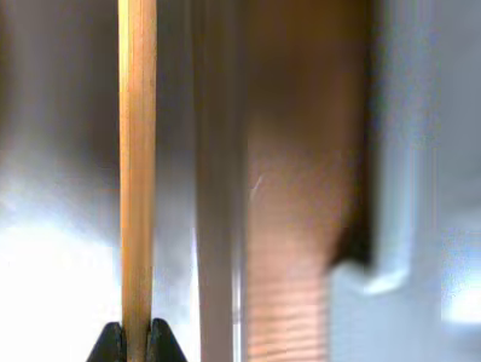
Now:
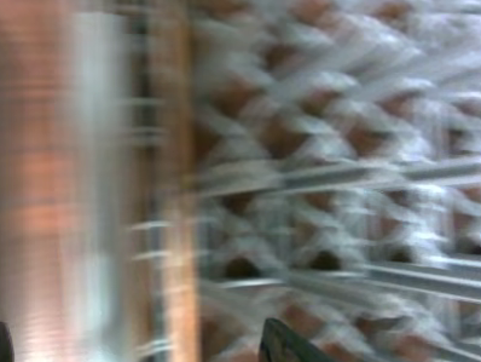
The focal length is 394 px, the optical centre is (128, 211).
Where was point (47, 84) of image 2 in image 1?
out of view
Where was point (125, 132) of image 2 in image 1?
out of view
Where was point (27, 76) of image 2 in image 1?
out of view
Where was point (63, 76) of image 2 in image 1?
out of view
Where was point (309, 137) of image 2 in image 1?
out of view
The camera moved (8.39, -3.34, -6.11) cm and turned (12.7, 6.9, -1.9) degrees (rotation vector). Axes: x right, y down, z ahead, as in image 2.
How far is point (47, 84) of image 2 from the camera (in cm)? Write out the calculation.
Match in image 1: out of view, so can't triangulate
Depth ≈ 22.2 cm
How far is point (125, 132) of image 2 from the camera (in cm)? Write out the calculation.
Match in image 1: out of view, so can't triangulate
Depth ≈ 22.3 cm
